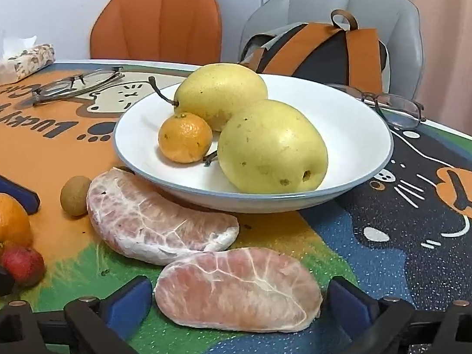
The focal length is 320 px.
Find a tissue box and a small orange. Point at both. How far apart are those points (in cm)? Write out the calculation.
Tissue box: at (11, 70), depth ~ 51.1 cm
Small orange: at (185, 138), depth ~ 22.3 cm
Difference across the image ~ 49.6 cm
Depth difference = 51.1 - 22.3 = 28.8 cm
Distance = sqrt(difference across the image**2 + depth difference**2) = sqrt(49.6**2 + 28.8**2) = 57.4 cm
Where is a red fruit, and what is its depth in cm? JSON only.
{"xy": [23, 263], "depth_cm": 14.6}
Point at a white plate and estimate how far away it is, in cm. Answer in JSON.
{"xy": [358, 140], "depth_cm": 23.5}
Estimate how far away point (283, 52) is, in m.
0.639
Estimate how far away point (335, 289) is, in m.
0.127
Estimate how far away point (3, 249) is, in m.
0.152
